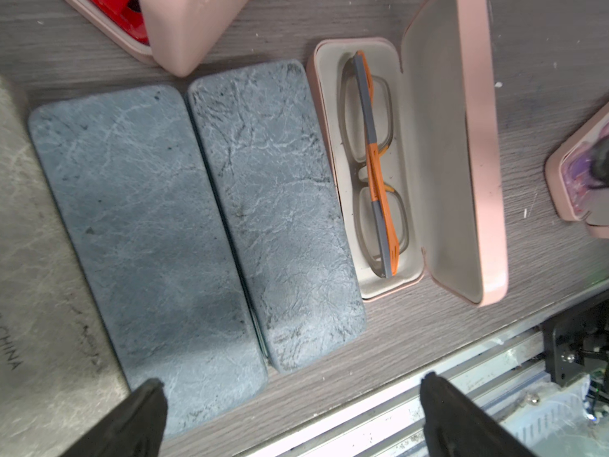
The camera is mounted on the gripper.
how much further does the gripper need to advance to be level with the grey case at (253, 110)
Answer in a sentence.
Looking down the gripper's axis, the fingertips are behind the grey case at (253, 110) by 9.4 centimetres.
In this wrist-cam shot, should you move up or down to point straight at the grey case at (253, 110)? Answer in a sentence.
Going by the hand-eye camera, the hand must shift toward the grey case at (253, 110) up.
What's the horizontal offset of the grey case at (253, 110) from the tool tip in this view? Answer in a sentence.
The lateral move that lines the hand up with the grey case at (253, 110) is 1.8 centimetres left.
hand lined up w/ the pink case at (184, 24) to within 5 centimetres?
Nope
Where along the depth axis is the pink case at (184, 24), counting from the camera? Answer in a sentence.
The pink case at (184, 24) is at a depth of 10.2 centimetres.
